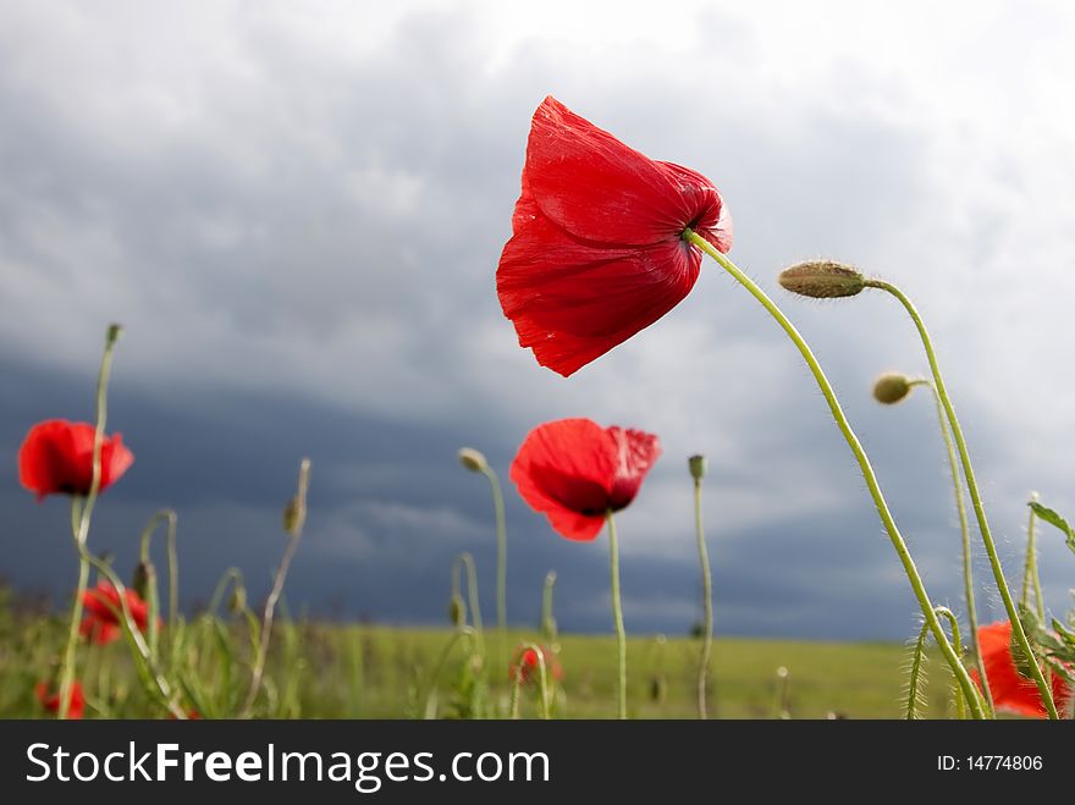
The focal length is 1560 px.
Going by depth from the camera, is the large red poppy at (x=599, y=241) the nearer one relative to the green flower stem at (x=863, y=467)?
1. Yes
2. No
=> 2
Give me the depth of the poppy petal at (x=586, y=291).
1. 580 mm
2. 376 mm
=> 2
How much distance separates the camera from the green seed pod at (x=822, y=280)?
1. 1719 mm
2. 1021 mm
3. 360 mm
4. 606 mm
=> 3
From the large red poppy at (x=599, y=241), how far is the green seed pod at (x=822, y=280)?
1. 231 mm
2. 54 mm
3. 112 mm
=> 2
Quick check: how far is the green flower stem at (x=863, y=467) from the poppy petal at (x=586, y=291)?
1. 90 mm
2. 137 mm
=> 1
